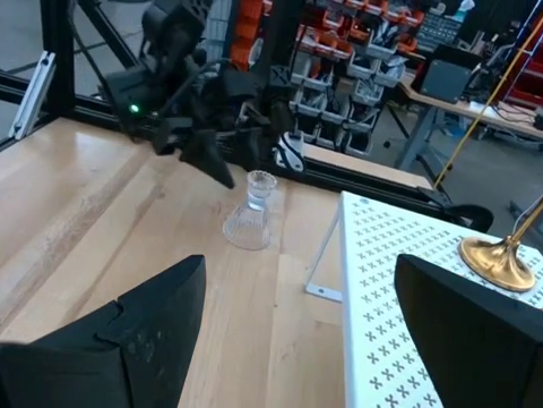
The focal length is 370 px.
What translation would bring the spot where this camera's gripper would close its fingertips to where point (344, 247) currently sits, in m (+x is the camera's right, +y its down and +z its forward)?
(0.054, 0.018, 0.200)

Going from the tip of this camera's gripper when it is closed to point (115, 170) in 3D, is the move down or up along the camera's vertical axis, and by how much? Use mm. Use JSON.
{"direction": "up", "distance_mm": 70}

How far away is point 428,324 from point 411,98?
87.10 inches

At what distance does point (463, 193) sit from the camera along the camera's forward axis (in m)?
2.911

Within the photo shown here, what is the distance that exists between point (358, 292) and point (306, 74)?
2.071m

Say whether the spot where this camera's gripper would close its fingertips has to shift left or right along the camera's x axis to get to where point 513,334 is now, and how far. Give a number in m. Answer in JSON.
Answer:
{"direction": "right", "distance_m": 0.033}

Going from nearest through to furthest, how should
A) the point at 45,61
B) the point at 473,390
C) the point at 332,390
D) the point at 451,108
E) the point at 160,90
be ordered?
the point at 473,390
the point at 332,390
the point at 160,90
the point at 45,61
the point at 451,108

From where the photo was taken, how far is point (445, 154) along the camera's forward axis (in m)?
3.405

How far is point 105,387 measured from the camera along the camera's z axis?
0.174 ft

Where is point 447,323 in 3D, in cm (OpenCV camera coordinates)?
(3.9, 2.6, 8.0)

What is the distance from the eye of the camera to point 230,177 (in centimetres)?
46.8

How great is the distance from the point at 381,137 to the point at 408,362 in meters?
3.534

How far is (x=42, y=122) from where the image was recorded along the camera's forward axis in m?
0.607

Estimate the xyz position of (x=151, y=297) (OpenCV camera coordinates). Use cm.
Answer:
(-2.5, 1.9, 7.5)

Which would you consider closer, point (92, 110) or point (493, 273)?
point (493, 273)

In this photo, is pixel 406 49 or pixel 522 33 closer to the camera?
pixel 406 49

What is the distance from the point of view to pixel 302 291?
44.3cm

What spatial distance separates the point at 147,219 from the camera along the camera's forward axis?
18.82 inches

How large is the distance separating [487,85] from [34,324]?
285.2 cm

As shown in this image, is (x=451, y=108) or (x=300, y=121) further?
(x=300, y=121)

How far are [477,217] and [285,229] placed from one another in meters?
0.395

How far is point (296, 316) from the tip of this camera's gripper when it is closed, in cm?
31.9

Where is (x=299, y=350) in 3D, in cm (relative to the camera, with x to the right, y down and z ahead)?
(2.8, 15.1, 37.3)

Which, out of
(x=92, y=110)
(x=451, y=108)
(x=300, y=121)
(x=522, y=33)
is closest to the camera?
(x=92, y=110)

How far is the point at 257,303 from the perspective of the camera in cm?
41.1

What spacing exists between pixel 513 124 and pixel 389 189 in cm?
183.7

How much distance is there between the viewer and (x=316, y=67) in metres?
2.161
